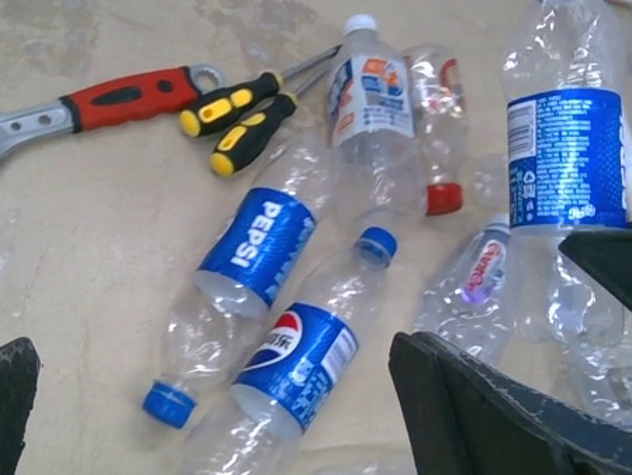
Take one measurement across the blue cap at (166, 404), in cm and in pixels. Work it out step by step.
Actual size ≈ 3.0 cm
Opposite edges: (146, 394), (189, 415)
Size in the image = sqrt((189 - 146)^2 + (415 - 394)^2) = 48 px
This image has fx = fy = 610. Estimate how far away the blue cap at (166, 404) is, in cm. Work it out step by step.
Depth = focal length * actual size / size in the image = 610 * 3.0 / 48 = 38.1 cm
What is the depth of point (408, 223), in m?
0.488
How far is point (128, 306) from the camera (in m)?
0.420
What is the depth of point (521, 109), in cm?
34.0
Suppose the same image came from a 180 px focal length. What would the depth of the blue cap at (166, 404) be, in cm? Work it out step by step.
Depth = focal length * actual size / size in the image = 180 * 3.0 / 48 = 11.2 cm
